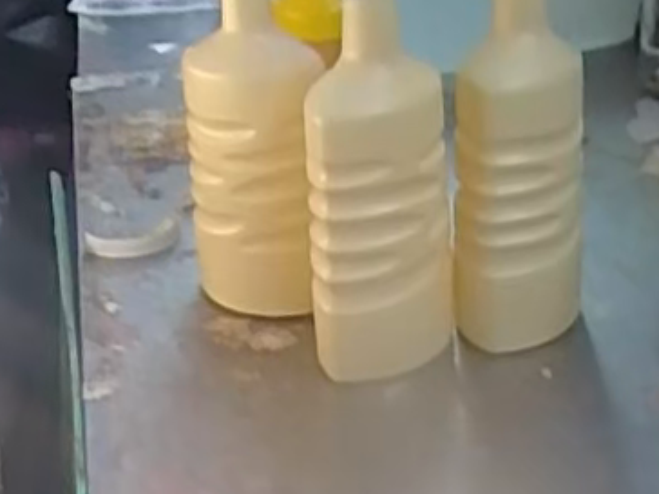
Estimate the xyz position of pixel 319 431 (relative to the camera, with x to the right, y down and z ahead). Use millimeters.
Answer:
(-6, 106, 631)

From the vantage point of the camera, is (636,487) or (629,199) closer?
(636,487)

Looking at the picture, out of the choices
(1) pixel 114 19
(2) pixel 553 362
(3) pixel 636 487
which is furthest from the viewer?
(1) pixel 114 19

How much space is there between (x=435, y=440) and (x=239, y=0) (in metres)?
0.277

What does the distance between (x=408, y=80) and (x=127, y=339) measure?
257mm

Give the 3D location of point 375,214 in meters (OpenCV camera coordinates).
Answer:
(0.026, -0.018, 0.626)

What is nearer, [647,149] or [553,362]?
[553,362]

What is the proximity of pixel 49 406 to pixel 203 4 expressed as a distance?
1.802ft

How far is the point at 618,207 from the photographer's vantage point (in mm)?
863

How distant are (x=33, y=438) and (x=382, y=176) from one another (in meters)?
0.944

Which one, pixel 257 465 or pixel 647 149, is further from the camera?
pixel 647 149

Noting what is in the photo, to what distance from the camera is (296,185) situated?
696mm

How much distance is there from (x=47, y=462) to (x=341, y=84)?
3.168 ft

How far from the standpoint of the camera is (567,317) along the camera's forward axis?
701mm

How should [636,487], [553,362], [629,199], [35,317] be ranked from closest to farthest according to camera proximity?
[636,487] → [553,362] → [629,199] → [35,317]

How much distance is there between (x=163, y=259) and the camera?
0.817m

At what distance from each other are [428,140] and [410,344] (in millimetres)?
127

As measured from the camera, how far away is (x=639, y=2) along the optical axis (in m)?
1.176

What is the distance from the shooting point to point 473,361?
2.256 ft

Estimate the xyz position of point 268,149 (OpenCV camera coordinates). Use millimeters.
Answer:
(-38, -60, 676)

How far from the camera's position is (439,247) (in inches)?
25.84

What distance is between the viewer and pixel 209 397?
67.1cm

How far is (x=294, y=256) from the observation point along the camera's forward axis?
0.729 m
